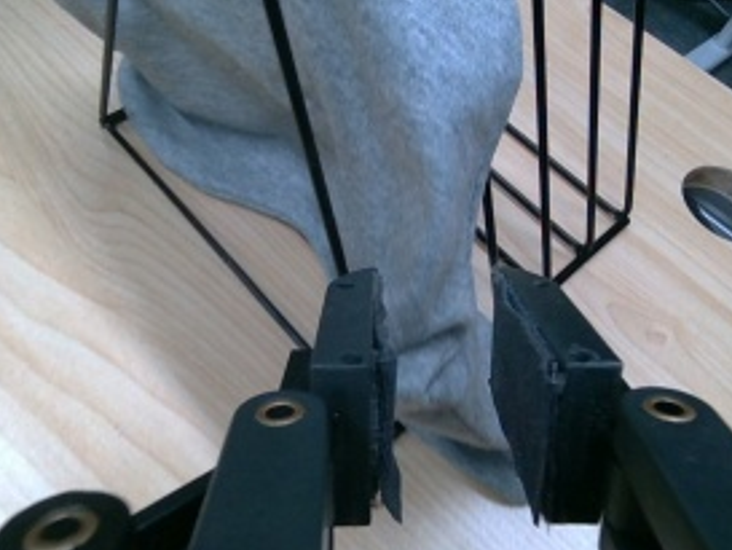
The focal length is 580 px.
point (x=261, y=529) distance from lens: 53 mm
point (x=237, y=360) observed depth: 221 mm
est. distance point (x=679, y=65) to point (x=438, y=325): 286 mm
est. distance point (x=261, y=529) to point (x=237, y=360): 173 mm
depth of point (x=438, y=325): 165 mm
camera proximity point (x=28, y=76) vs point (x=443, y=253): point (x=443, y=253)
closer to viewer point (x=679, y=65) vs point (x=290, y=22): point (x=290, y=22)
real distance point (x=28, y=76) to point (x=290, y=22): 182 mm
